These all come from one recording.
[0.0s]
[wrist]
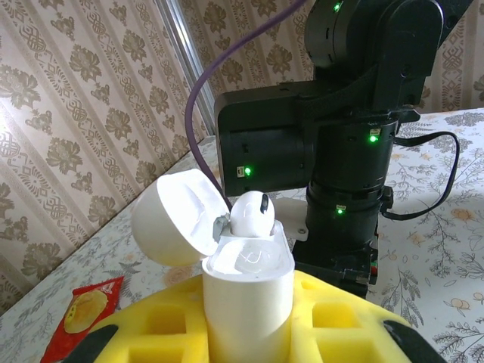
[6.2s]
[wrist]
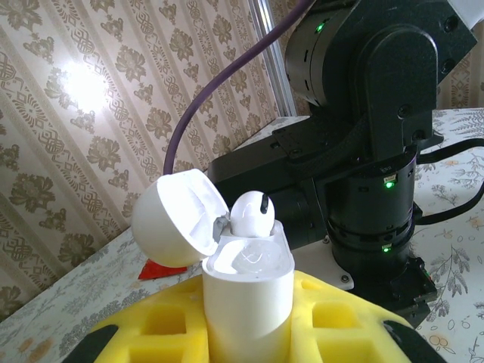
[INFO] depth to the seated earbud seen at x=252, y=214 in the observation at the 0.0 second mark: 0.093 m
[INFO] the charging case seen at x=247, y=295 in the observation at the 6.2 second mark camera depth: 0.058 m
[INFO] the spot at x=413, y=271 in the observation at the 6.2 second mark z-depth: 0.221 m
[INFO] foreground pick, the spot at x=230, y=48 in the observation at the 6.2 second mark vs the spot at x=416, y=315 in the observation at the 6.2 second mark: The spot at x=416, y=315 in the observation at the 6.2 second mark
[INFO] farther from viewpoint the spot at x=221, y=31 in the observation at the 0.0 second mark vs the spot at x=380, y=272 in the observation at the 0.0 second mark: The spot at x=221, y=31 in the observation at the 0.0 second mark
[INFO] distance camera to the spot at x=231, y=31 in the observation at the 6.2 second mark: 0.792 m
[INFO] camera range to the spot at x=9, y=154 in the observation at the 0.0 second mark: 0.489 m
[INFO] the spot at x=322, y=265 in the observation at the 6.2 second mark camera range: 0.244 m
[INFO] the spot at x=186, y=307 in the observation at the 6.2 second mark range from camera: 0.068 m
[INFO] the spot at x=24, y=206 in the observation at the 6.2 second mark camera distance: 0.509 m
